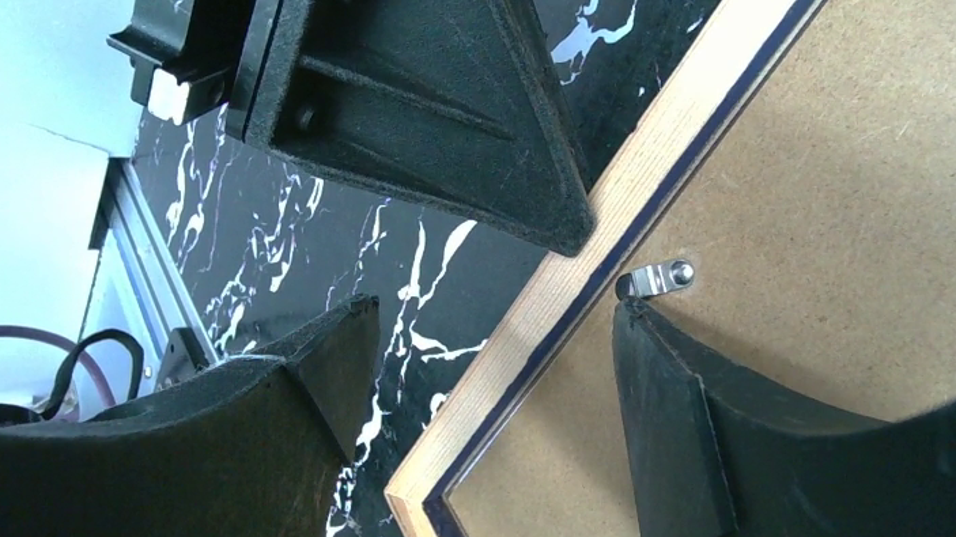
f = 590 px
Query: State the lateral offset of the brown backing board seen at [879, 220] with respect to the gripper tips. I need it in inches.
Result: 3.1 in to the right
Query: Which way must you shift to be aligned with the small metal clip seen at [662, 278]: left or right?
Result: Right
